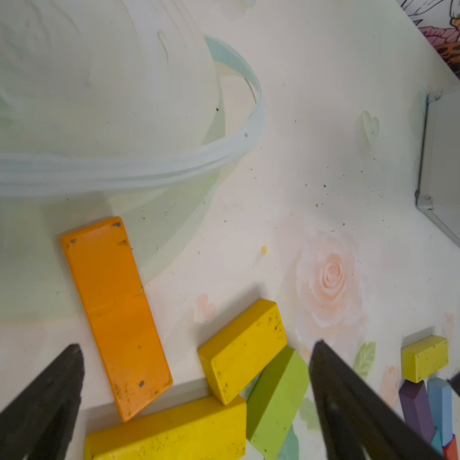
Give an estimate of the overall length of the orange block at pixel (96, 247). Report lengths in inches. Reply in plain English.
around 3.6 in
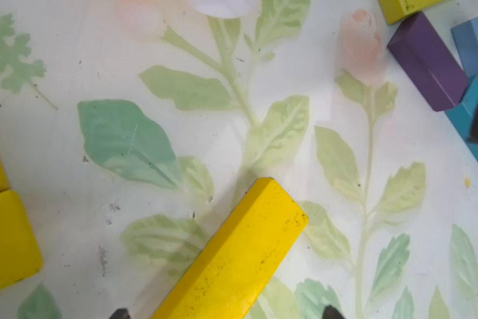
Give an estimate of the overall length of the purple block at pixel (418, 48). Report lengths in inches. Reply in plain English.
around 2.6 in
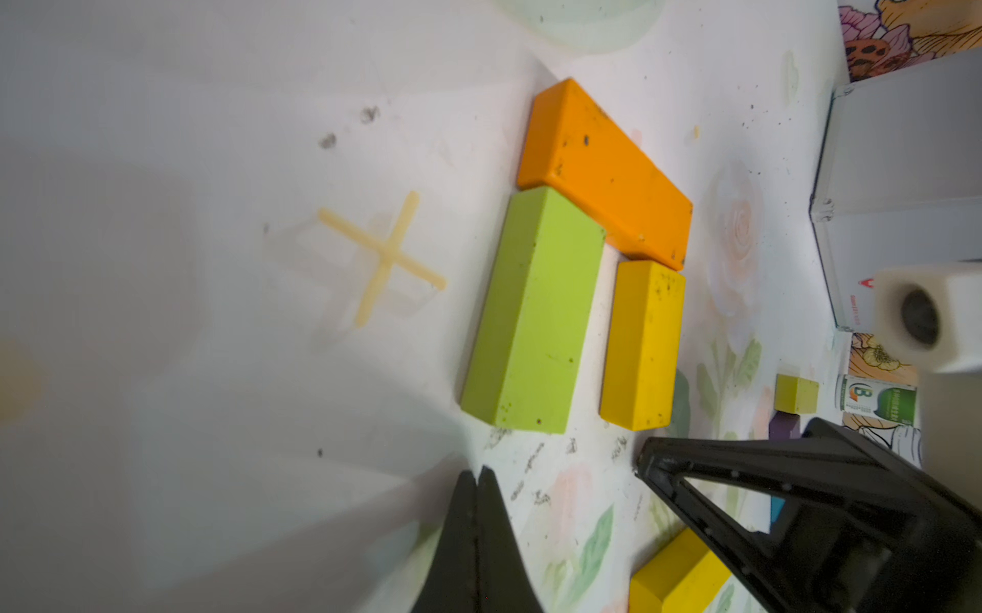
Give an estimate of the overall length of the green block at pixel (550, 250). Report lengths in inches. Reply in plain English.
around 2.4 in
